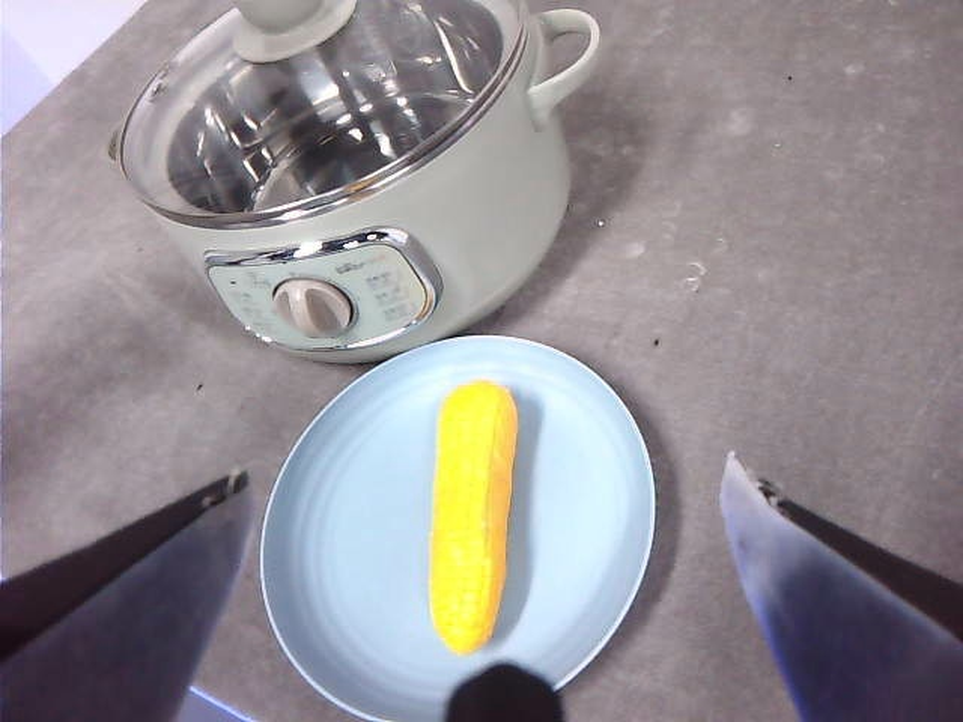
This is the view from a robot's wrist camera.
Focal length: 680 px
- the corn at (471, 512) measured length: 13.1 cm
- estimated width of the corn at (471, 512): 3.6 cm
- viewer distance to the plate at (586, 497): 33.7 cm
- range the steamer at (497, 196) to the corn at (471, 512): 16.1 cm
